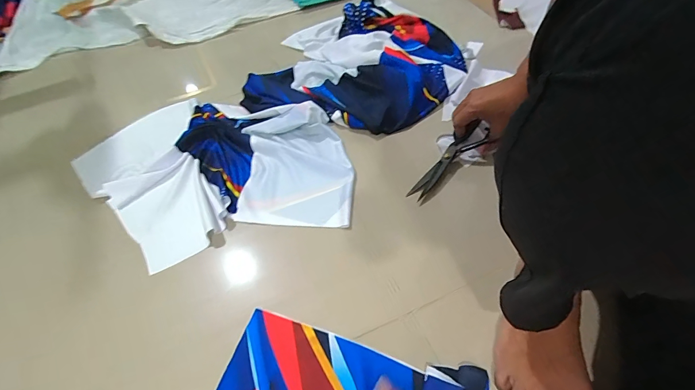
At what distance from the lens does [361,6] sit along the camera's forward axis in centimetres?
83.6

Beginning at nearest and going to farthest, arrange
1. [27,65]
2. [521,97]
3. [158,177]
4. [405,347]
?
[405,347]
[521,97]
[158,177]
[27,65]

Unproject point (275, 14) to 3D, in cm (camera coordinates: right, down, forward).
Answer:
(-19.5, -49.3, 97.8)

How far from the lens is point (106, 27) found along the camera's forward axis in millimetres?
983

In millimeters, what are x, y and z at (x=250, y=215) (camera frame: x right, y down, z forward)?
(-166, 36, 615)

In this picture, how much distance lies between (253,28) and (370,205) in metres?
0.652

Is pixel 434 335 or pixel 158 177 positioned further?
pixel 158 177

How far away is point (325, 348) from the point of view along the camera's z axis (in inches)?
19.22

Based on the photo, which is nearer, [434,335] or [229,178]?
[434,335]

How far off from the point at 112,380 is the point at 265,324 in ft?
0.847

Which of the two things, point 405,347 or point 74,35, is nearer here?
point 405,347

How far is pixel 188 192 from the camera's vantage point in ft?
2.211

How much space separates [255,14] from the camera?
38.43 inches

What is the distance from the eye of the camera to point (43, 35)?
0.992 metres

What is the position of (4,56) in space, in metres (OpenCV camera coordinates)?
(-0.899, -0.364, 0.942)

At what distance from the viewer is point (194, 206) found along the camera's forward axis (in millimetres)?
663

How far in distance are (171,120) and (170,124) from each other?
1.3 centimetres

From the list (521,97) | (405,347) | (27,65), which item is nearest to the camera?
(405,347)

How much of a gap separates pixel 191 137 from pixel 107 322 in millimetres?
346

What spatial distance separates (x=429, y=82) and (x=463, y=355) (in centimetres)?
52.0

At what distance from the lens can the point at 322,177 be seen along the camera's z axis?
65.2cm

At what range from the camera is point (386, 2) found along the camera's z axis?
857 mm

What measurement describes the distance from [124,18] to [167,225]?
2.144ft
